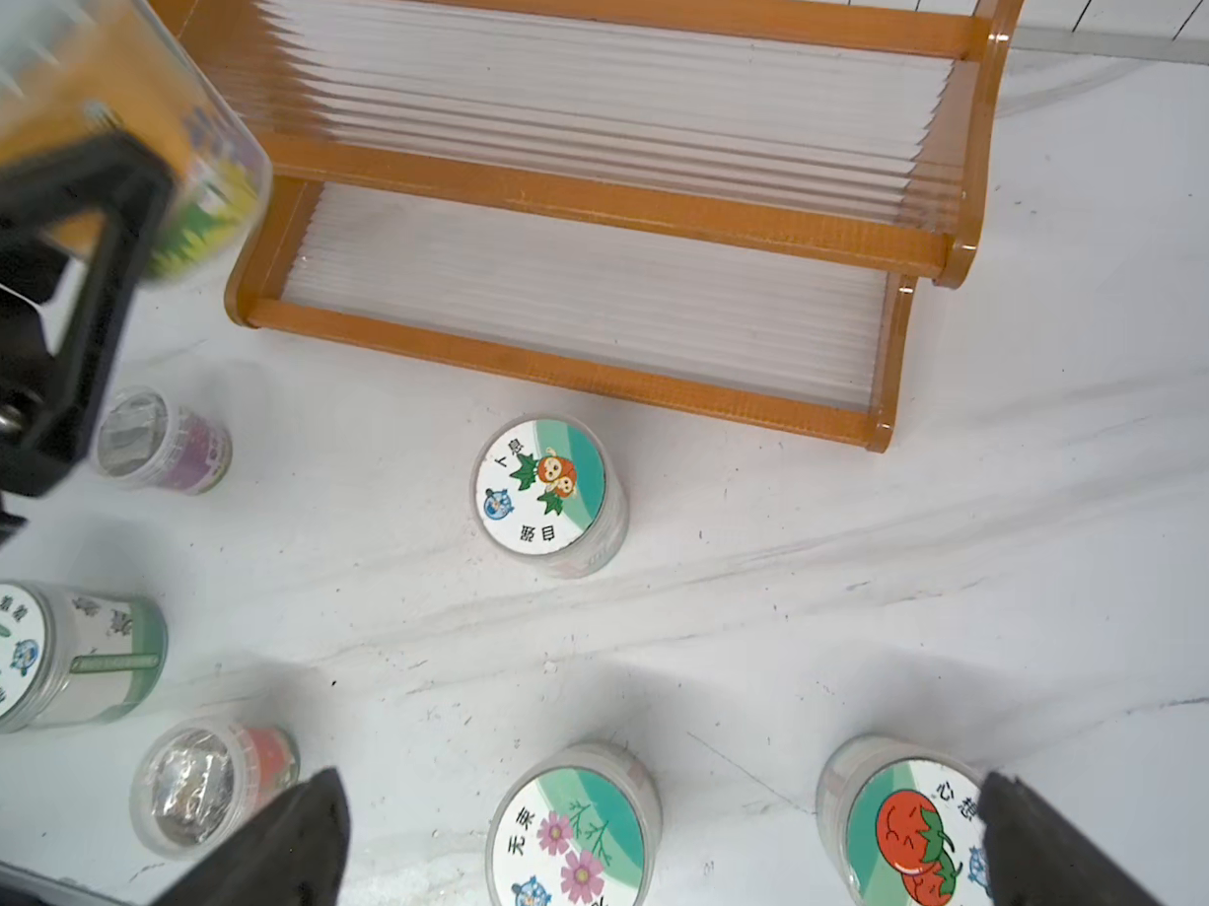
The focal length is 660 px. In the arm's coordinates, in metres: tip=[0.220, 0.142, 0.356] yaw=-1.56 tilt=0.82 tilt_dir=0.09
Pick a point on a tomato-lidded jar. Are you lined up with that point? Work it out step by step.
Tomato-lidded jar: pixel (904, 849)
Going straight down, the gripper lands at: (701, 729)
Offset right in the picture: about 0.099 m
Offset up in the picture: about -0.045 m
Picture right, in the arm's axes = (cos(yaw), sin(yaw)) = (cos(-1.56), sin(-1.56)) = (0.011, -1.000)
Picture up, in the arm's axes = (-sin(yaw), cos(yaw)) = (1.000, 0.011)
Move = offset right * picture right + offset up * picture up = 0.099 * (0.011, -1.000) + (-0.045) * (1.000, 0.011) = (-0.044, -0.099) m
Goal = tip + move = (0.220, 0.142) + (-0.044, -0.099) = (0.176, 0.043) m
Length of the move = sqrt((-0.044)^2 + (-0.099)^2) = 0.108 m
Lined up (within 0.02 m)? 0.108 >= 0.02, so no
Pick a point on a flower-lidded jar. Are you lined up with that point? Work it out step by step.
Flower-lidded jar: pixel (572, 849)
Going straight down, the gripper lands at: (701, 729)
Offset right in the picture: about -0.062 m
Offset up in the picture: about -0.049 m
Picture right, in the arm's axes = (cos(yaw), sin(yaw)) = (cos(-1.56), sin(-1.56)) = (0.011, -1.000)
Picture up, in the arm's axes = (-sin(yaw), cos(yaw)) = (1.000, 0.011)
Move = offset right * picture right + offset up * picture up = -0.062 * (0.011, -1.000) + (-0.049) * (1.000, 0.011) = (-0.050, 0.061) m
Goal = tip + move = (0.220, 0.142) + (-0.050, 0.061) = (0.170, 0.203) m
Length of the move = sqrt((-0.050)^2 + 0.061^2) = 0.079 m
Lined up (within 0.02 m)? 0.079 >= 0.02, so no
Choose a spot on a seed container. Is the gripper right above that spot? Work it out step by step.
Seed container: pixel (2, 45)
Going straight down, the gripper lands at: (701, 729)
Offset right in the picture: about -0.139 m
Offset up in the picture: about 0.135 m
Picture right, in the arm's axes = (cos(yaw), sin(yaw)) = (cos(-1.56), sin(-1.56)) = (0.011, -1.000)
Picture up, in the arm's axes = (-sin(yaw), cos(yaw)) = (1.000, 0.011)
Move = offset right * picture right + offset up * picture up = -0.139 * (0.011, -1.000) + 0.135 * (1.000, 0.011) = (0.133, 0.140) m
Goal = tip + move = (0.220, 0.142) + (0.133, 0.140) = (0.353, 0.282) m
Length of the move = sqrt(0.133^2 + 0.140^2) = 0.193 m
Lined up (within 0.02 m)? 0.193 >= 0.02, so no
